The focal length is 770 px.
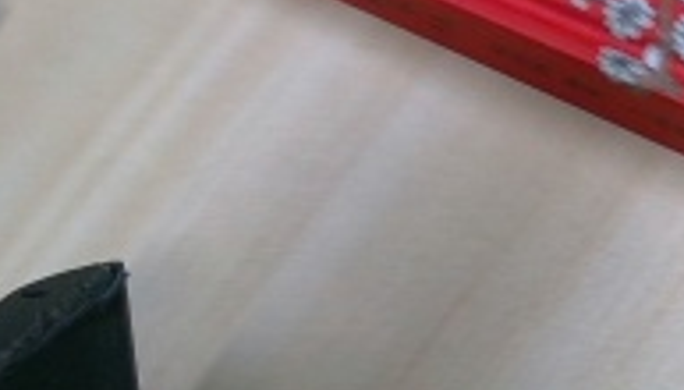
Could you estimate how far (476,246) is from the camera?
0.11 metres

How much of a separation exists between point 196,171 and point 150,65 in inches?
0.85

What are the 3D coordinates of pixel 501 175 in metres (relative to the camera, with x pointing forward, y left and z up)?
(0.113, -0.024, 0.003)

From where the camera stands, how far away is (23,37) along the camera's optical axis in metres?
0.14

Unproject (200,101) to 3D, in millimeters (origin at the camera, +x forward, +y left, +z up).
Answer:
(126, 22, 15)

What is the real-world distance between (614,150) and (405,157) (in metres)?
0.03

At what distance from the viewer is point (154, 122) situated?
0.410 ft

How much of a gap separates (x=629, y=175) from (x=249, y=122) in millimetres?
58

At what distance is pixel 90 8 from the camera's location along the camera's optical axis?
136 mm

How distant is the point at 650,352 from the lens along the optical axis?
99mm

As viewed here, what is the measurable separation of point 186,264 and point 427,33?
5.2cm

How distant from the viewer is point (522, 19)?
0.371ft

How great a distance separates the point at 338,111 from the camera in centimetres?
12.1

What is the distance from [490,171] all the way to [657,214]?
2.5 cm

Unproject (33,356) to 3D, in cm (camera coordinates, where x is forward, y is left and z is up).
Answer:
(6.8, 2.6, -1.4)

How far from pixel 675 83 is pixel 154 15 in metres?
0.08

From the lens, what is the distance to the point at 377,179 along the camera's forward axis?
4.55 inches

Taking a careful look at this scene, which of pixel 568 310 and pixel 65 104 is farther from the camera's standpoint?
pixel 65 104

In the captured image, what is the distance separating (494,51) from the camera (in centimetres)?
11.8
